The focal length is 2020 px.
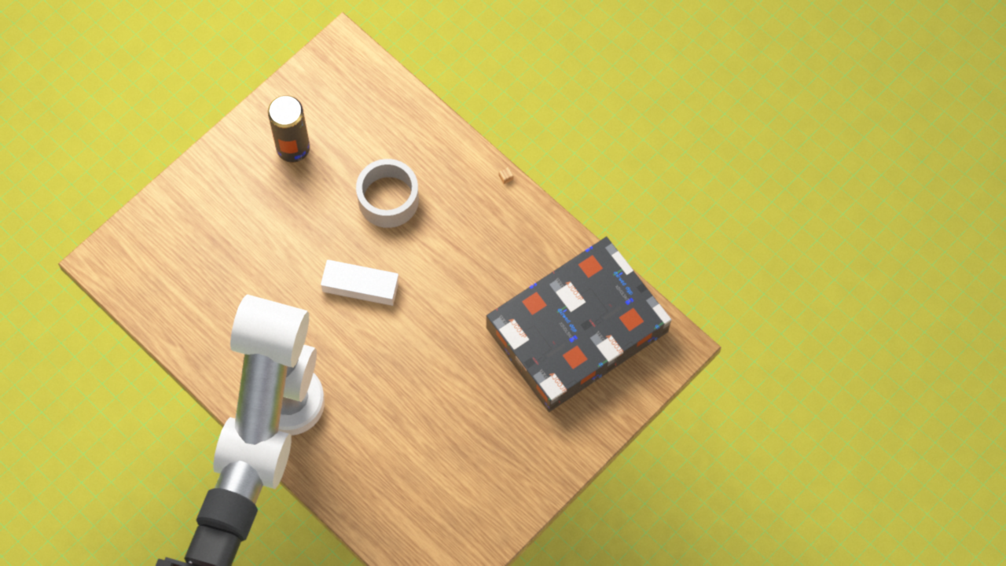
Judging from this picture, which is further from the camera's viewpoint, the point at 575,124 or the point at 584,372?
the point at 575,124

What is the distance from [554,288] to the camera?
9.812ft

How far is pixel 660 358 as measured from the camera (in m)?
3.013

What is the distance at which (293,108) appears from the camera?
9.867ft

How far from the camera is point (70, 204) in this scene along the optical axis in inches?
157.53

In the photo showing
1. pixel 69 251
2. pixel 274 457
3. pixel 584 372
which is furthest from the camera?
pixel 69 251

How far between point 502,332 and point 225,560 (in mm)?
557

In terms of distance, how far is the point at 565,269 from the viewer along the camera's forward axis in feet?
9.849

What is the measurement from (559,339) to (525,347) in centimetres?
5.3

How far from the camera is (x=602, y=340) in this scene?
2.962m

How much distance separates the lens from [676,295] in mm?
3943

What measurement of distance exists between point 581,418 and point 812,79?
1.390 metres

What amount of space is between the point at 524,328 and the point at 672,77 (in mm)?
1282

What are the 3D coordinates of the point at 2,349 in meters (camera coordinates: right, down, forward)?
(-0.964, 0.128, 3.892)

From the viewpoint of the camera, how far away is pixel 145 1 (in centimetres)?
416.6

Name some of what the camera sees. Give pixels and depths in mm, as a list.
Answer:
- can (288, 128): 3005 mm
- box (578, 323): 2972 mm

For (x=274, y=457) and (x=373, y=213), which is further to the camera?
(x=373, y=213)

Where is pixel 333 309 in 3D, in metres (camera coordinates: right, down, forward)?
(-0.255, 0.040, 3.037)
